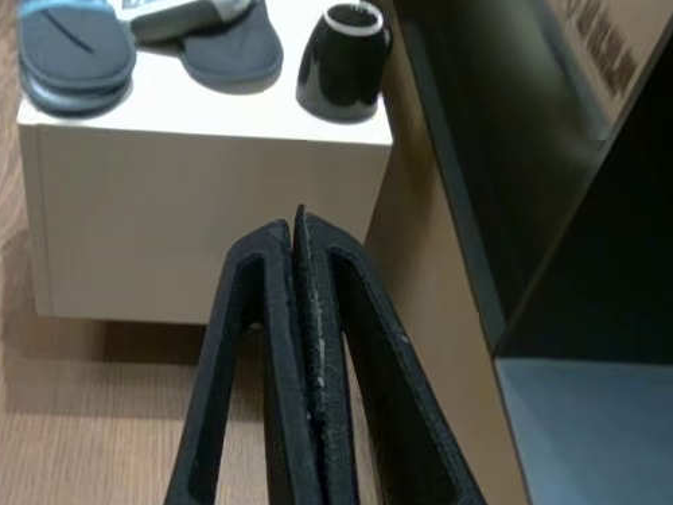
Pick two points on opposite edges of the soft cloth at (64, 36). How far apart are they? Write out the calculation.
True span ~ 11.2 cm
Opposite edges: (19, 37), (129, 36)
Span in the image = sqrt((129 - 19)**2 + (37 - 36)**2) = 110 px
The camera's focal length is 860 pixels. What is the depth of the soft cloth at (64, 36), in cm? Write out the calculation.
Distance from the camera = focal length * true span / span in the image = 860 * 11.2 / 110 = 87.6 cm
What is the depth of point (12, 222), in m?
1.312
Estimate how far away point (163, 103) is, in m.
0.874
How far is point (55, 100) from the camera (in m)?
0.840
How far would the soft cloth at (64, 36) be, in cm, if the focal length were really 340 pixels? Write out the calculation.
Distance from the camera = focal length * true span / span in the image = 340 * 11.2 / 110 = 34.6 cm
